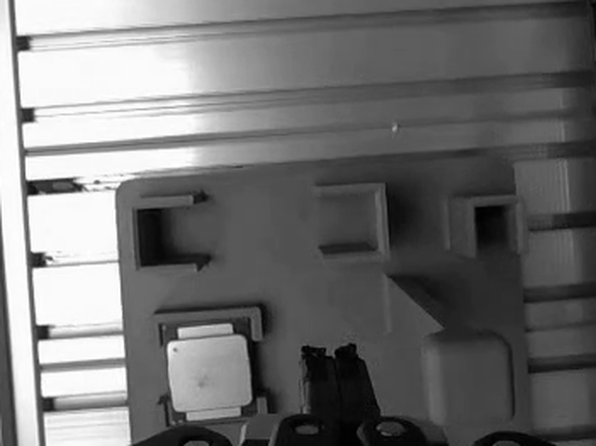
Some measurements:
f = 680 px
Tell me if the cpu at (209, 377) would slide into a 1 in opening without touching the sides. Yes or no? no
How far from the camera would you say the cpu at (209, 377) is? 13.7 in
